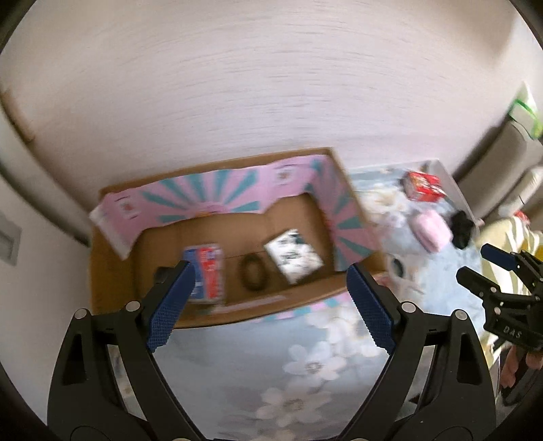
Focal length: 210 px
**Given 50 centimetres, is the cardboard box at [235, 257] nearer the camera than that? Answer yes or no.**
Yes

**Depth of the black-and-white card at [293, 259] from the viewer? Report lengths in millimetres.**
281 millimetres

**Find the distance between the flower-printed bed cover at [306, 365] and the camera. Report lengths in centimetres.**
22.6 centimetres

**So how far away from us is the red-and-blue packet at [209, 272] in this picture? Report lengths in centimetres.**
26.5 centimetres

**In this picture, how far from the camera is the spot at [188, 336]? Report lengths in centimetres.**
24.3 centimetres

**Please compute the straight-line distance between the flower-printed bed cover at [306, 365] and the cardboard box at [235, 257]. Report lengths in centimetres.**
18.3 centimetres

